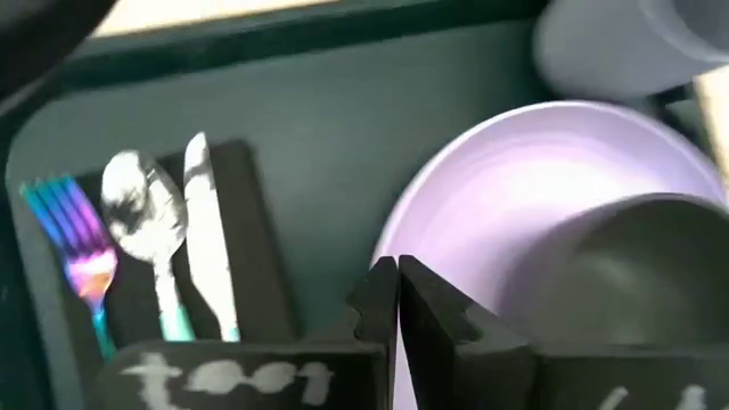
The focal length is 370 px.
**Determine whether pixel [191, 253] is positioned at a distance of less than 4.4 inches from the camera.**
No

**Tell me the distance from the viewpoint to the black napkin at [245, 229]. [inches] Answer in a sentence.**
The distance between the lens and the black napkin at [245, 229] is 8.5 inches.

**What distance separates pixel [673, 216] from the camera, in inches? Answer in a sentence.**
In camera coordinates, pixel [673, 216] has a depth of 6.7 inches.

**Can you see whether pixel [655, 207] or pixel [293, 335] is farther from the camera? Answer in a sentence.**
Between pixel [293, 335] and pixel [655, 207], the one that lies farther from the camera is pixel [293, 335].

**How far is pixel [620, 145] from where the picture was taken, in inches? Answer in a sentence.**
The estimated depth of pixel [620, 145] from the camera is 9.0 inches.

**Give the depth of pixel [235, 286] relative to the camera. [inches] Answer in a sentence.**
The camera is separated from pixel [235, 286] by 8.4 inches.

